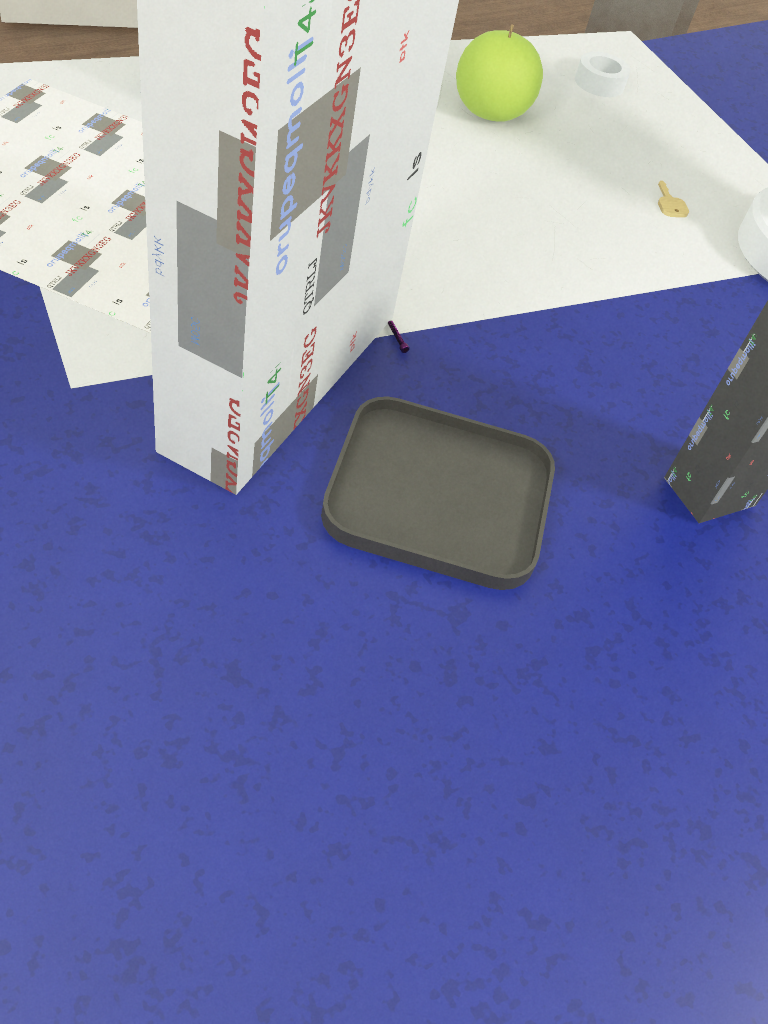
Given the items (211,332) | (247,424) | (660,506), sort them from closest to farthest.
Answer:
1. (211,332)
2. (247,424)
3. (660,506)

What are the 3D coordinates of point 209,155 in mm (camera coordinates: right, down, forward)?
(-73, -149, 408)

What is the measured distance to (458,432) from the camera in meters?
0.62

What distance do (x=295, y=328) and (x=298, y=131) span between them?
0.12 metres

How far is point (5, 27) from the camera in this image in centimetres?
210.0

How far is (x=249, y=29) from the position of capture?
36.0cm

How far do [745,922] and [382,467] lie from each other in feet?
1.02

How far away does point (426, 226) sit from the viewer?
760 millimetres

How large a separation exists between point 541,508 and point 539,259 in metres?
0.25

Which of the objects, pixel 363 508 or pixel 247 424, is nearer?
pixel 247 424

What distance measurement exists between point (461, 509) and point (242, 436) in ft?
0.46

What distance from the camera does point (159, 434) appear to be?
56.4cm

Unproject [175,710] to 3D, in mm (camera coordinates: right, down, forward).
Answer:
(-102, 98, 480)

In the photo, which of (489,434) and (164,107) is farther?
(489,434)

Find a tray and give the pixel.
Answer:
[440, 493]

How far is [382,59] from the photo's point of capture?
1.523ft

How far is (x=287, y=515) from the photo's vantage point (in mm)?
565

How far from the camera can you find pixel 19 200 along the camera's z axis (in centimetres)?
70.3
